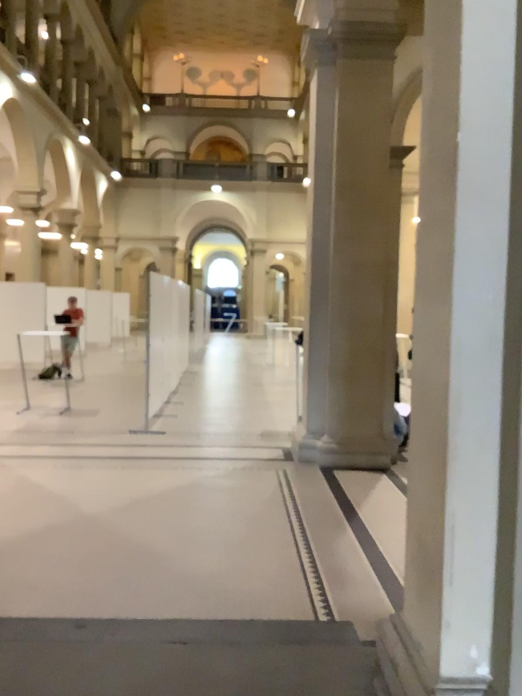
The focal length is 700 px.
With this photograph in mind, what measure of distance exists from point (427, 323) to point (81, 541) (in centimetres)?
281

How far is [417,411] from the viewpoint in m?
2.90

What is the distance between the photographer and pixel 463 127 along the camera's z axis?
2355mm

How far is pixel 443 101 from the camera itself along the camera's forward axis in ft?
8.32

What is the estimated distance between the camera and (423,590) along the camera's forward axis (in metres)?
2.72

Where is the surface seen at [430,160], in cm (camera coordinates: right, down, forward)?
(66, -74, 274)

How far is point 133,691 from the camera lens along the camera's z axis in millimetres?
2829

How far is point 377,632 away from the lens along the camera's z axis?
3.41m

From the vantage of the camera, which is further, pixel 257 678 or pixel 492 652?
pixel 257 678

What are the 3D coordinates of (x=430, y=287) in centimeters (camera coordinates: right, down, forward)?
(64, -23, 266)

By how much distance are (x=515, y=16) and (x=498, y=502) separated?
160 cm

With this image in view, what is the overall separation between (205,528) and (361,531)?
107 cm

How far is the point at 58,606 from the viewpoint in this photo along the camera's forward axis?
11.6 ft

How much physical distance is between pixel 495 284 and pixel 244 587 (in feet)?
7.56

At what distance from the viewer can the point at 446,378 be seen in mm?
2429

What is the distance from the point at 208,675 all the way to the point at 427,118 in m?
2.47

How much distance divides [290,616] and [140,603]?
0.76m

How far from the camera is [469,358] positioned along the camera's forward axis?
2.39 m

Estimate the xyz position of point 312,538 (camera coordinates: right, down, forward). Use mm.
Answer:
(342, 1255, 4683)
